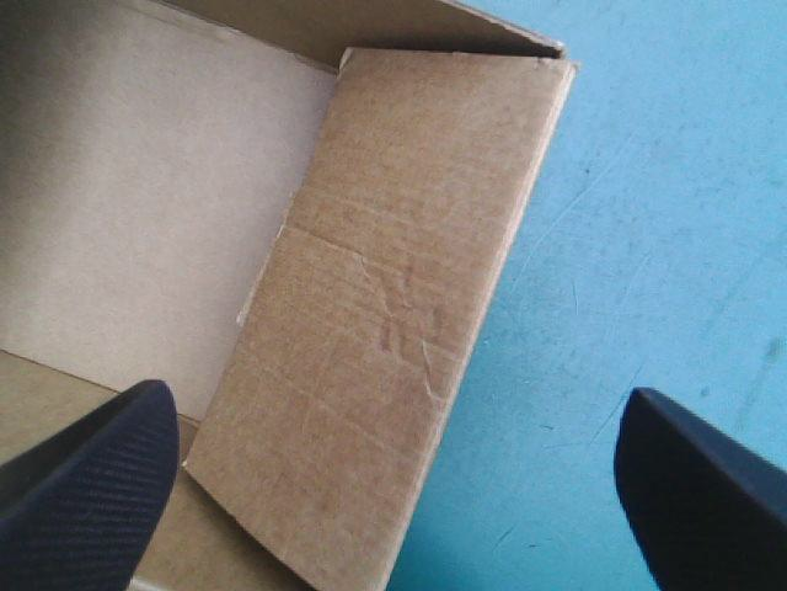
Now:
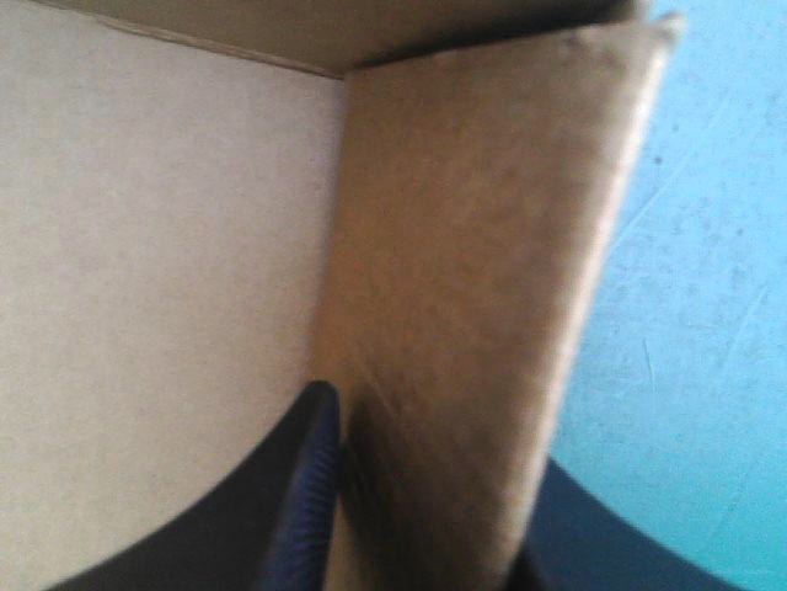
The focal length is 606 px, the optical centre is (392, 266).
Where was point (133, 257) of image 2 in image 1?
[270, 191]
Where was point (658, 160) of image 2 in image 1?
[587, 171]
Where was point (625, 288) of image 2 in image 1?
[563, 246]
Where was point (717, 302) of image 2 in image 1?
[619, 261]
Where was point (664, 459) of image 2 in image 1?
[581, 360]
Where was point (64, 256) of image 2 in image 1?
[230, 185]
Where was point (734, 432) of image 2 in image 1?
[626, 347]
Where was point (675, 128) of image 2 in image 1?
[598, 153]
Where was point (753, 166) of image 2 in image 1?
[643, 181]
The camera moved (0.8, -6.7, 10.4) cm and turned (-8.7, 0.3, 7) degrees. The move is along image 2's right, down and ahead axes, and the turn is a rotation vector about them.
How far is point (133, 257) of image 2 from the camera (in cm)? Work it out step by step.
Same point in image 1: (270, 191)
Lens distortion: small
Without the rotation = (270, 191) rotated by (8.7, -0.3, -7) degrees = (249, 111)
Parallax in y = 111 - 257 = -146 px
Pixels from centre = 111 - 266 = -155 px
Depth = (focal length * move down - pixels from centre * move ahead) / parallax = (606 * (-6.7) - (-155) * 10.4) / (-146) = (-4060.2 - (-1612)) / (-146) = -2448.2 / (-146) = 16.8 cm
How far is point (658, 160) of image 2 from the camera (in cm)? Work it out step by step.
Same point in image 1: (587, 171)
Lens distortion: small
Without the rotation = (587, 171) rotated by (8.7, -0.3, -7) degrees = (572, 50)
Parallax in y = 50 - 160 = -110 px
Pixels from centre = 50 - 266 = -216 px
Depth = (focal length * move down - pixels from centre * move ahead) / parallax = (606 * (-6.7) - (-216) * 10.4) / (-110) = (-4060.2 - (-2246.4)) / (-110) = -1813.8 / (-110) = 16.5 cm
